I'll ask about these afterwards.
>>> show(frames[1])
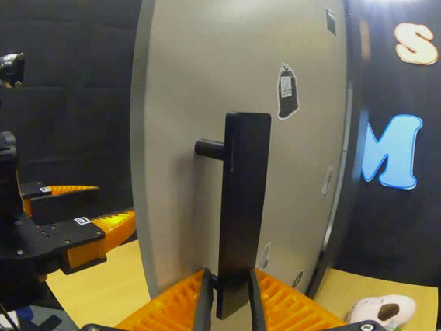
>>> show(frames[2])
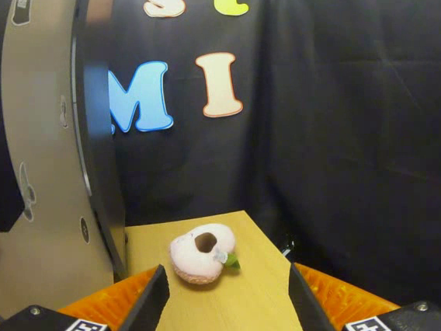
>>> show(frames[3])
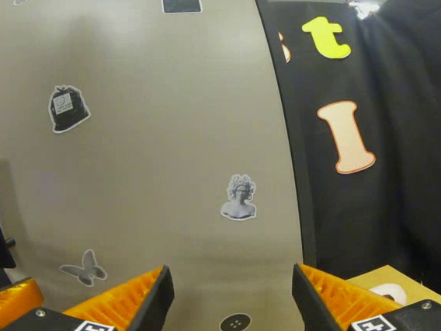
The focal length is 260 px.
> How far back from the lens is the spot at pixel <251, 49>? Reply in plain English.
The estimated depth of the spot at pixel <251, 49> from the camera is 9.7 inches.
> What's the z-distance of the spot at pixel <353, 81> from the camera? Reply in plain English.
The spot at pixel <353, 81> sits 33.9 inches from the camera.
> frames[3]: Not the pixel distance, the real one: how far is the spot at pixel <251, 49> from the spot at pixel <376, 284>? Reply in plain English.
The spot at pixel <251, 49> and the spot at pixel <376, 284> sit about 30.9 inches from each other.
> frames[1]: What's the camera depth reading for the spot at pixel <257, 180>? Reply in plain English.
In camera coordinates, the spot at pixel <257, 180> has a depth of 5.2 inches.
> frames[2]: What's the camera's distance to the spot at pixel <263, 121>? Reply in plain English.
Measured from the camera, the spot at pixel <263, 121> is 40.7 inches away.
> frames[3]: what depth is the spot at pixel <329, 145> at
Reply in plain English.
The spot at pixel <329, 145> appears at a camera distance of 32.5 inches.
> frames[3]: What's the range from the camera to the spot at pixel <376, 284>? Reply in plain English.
The depth of the spot at pixel <376, 284> is 22.4 inches.
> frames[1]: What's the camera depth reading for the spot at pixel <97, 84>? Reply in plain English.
The distance from the camera to the spot at pixel <97, 84> is 26.5 inches.
